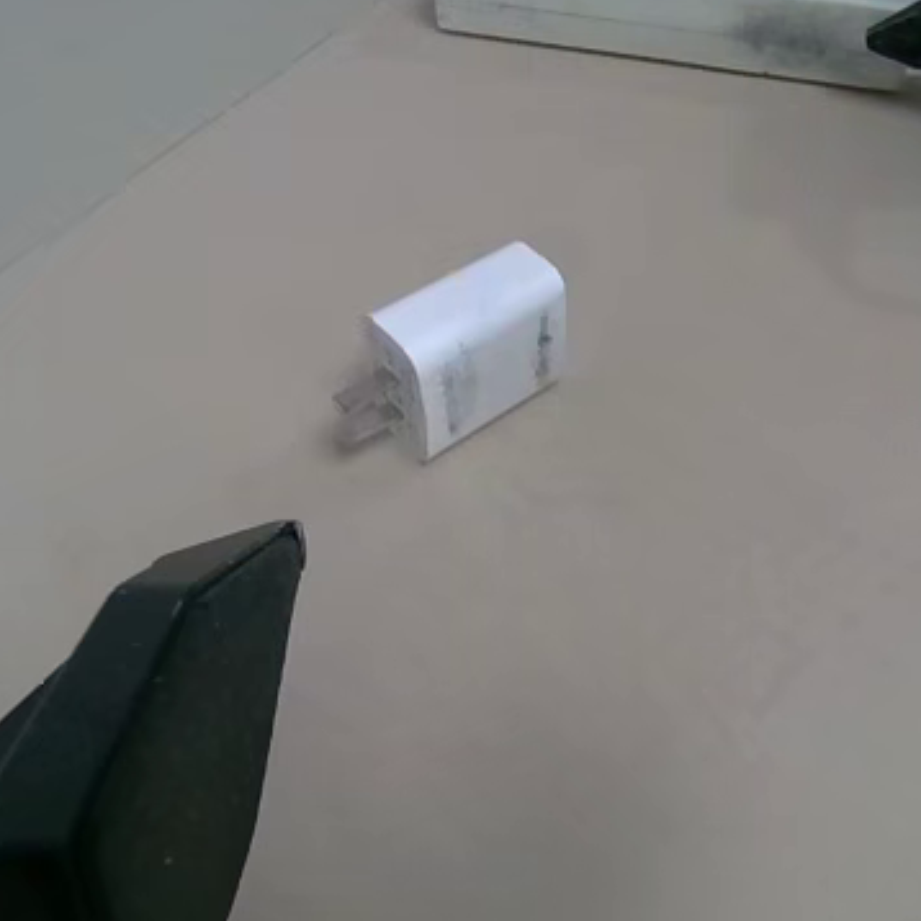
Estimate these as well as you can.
physical length of the white charger seen at x=466, y=348: 6.3 cm
